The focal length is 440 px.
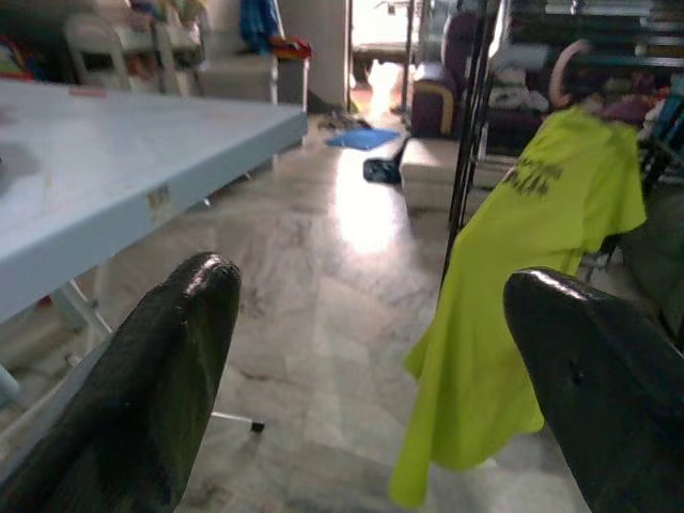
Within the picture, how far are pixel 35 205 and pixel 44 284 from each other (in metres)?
0.100

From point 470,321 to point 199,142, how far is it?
1.315ft

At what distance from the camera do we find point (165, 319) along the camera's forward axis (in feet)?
0.222

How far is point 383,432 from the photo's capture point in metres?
0.979

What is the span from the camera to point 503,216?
1.650 ft

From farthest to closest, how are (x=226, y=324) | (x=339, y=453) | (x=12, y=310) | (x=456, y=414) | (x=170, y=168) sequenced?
(x=339, y=453) → (x=456, y=414) → (x=170, y=168) → (x=12, y=310) → (x=226, y=324)

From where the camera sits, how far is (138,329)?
0.066 m

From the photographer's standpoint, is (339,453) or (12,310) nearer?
(12,310)

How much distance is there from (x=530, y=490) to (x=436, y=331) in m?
0.554

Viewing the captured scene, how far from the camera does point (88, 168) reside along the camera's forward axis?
44.9 cm

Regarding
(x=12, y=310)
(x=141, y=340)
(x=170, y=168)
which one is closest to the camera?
(x=141, y=340)

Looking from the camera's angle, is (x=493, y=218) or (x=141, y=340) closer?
(x=141, y=340)

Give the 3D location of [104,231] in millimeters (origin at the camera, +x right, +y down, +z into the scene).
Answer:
(-199, -21, 355)

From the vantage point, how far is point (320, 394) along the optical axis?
42.04 inches

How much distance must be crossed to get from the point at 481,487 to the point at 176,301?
958 mm

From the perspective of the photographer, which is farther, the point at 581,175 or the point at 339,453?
the point at 339,453

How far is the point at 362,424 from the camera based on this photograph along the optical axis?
995mm

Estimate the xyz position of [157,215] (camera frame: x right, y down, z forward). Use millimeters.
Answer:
(-182, -40, 416)

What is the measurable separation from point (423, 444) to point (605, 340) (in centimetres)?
57.6

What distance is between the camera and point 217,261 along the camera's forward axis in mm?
93

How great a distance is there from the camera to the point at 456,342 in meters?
0.545

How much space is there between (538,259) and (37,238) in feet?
1.668

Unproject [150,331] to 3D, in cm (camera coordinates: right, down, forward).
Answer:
(-3.0, 1.1, 6.5)
